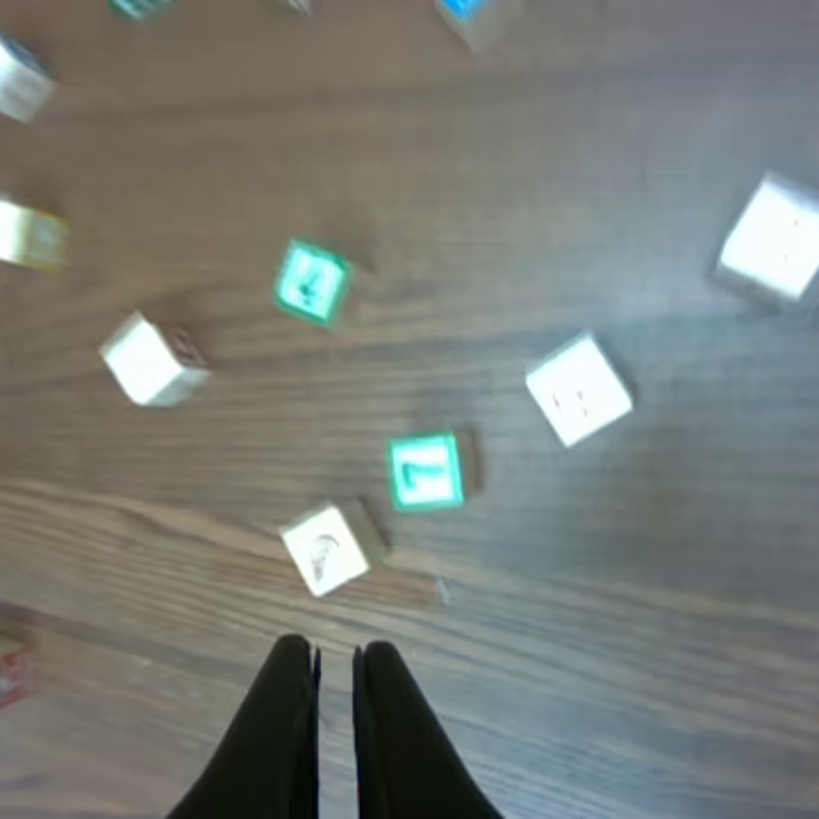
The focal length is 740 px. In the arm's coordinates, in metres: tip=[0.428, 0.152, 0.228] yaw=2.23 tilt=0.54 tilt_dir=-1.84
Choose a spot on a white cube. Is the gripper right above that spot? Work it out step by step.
White cube: pixel (576, 387)
Spot straight below the gripper: (544, 487)
Gap right in the picture ~ 0.015 m
Gap up in the picture ~ 0.042 m
Picture right, in the arm's axes = (cos(yaw), sin(yaw)) = (cos(2.23), sin(2.23)) = (-0.612, 0.790)
Picture up, in the arm's axes = (-sin(yaw), cos(yaw)) = (-0.790, -0.612)
Move = gap right * picture right + gap up * picture up = 0.015 * (-0.612, 0.790) + 0.042 * (-0.790, -0.612) = (-0.042, -0.014) m
Target = tip + move = (0.428, 0.152) + (-0.042, -0.014) = (0.386, 0.138) m
Distance to move = sqrt((-0.042)**2 + (-0.014)**2) = 0.044 m
Lined up (within 0.02 m)? 0.044 >= 0.02, so no
